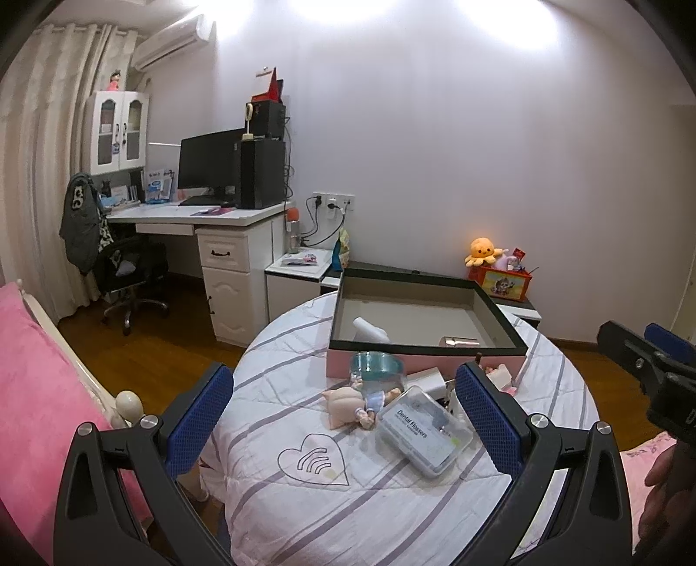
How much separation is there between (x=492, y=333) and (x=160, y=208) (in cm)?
186.9

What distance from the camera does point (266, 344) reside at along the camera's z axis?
14.84 inches

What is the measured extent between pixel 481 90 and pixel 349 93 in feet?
2.481

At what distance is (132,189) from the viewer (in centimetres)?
170.3

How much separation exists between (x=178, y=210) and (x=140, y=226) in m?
0.261

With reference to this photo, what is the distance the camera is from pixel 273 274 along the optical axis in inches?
52.35

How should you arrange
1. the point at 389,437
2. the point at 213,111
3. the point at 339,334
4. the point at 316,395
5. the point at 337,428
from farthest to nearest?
1. the point at 213,111
2. the point at 339,334
3. the point at 316,395
4. the point at 337,428
5. the point at 389,437

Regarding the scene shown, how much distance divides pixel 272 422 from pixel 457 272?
1469 mm

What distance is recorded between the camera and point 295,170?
4.815 feet

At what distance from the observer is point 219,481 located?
23.1 cm

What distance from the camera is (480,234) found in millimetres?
1371

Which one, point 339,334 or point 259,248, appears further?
point 259,248

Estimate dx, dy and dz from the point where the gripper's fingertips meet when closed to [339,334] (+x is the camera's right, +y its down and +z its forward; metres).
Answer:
(-0.002, 0.040, 0.282)

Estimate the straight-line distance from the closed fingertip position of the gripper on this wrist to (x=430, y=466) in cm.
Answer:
15.9

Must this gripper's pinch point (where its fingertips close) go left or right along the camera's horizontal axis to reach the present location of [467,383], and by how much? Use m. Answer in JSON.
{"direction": "right", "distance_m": 0.051}

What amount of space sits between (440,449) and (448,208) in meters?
1.392

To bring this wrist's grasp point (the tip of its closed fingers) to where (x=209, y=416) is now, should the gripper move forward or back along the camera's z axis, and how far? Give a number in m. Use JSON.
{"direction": "back", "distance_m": 0.050}

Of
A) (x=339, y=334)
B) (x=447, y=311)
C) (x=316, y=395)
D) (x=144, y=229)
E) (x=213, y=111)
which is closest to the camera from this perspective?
(x=316, y=395)

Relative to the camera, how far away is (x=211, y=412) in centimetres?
8.2

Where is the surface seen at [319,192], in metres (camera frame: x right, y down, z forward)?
(-0.131, -0.545, 1.496)

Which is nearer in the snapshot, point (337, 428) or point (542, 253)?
point (337, 428)

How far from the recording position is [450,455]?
7.62 inches

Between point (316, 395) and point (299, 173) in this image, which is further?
point (299, 173)

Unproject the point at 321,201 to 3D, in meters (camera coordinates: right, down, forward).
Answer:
(-0.118, -0.493, 1.505)

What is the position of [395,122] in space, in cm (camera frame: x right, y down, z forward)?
(29.1, -88.8, 123.7)

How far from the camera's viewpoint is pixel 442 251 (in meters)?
1.465

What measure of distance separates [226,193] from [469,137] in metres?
1.474
